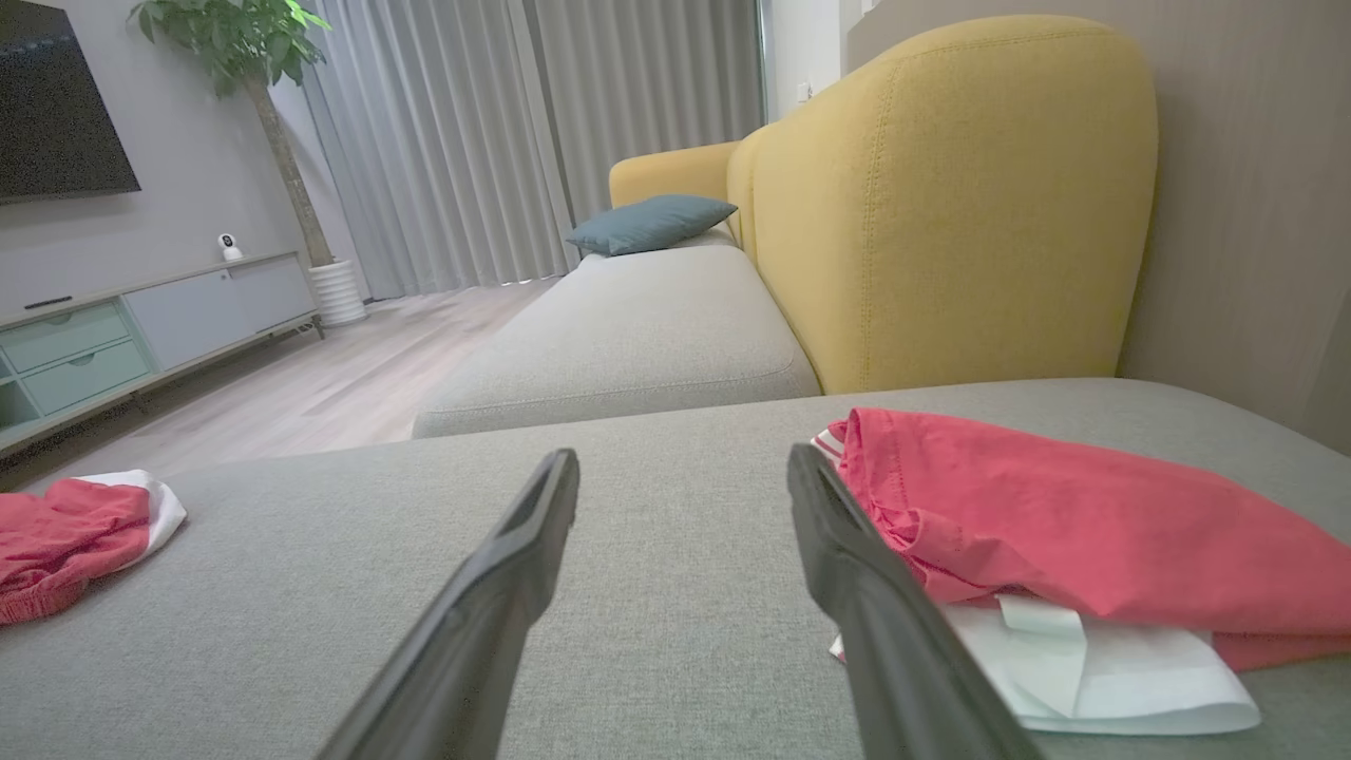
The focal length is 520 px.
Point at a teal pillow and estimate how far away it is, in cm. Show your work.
Location: (649, 225)
Edges: (579, 247), (724, 202)
Size in pixels = √((724 - 579)² + (247 - 202)²) = 152 px
True size ≈ 52.5 cm
Distance from the camera = focal length · true size / size in pixels = 520 · 52.5 / 152 = 179.6 cm
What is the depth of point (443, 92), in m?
3.339
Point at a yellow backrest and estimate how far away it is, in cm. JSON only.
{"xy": [954, 175], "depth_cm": 48.3}
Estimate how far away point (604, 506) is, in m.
0.335
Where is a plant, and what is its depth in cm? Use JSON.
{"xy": [241, 35], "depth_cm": 255.7}
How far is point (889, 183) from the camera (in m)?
0.500
